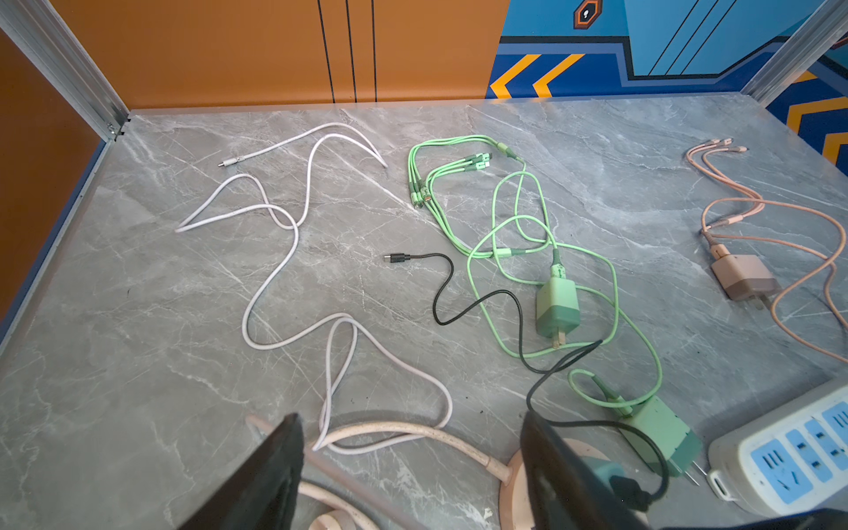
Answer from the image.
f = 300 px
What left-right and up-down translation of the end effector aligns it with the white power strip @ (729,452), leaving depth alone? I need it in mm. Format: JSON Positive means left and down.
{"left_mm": -262, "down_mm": 158}

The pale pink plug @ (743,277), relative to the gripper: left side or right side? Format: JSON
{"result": "right"}

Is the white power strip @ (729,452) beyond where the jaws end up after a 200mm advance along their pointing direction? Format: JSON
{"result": false}

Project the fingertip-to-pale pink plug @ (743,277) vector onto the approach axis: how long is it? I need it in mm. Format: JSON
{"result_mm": 227}

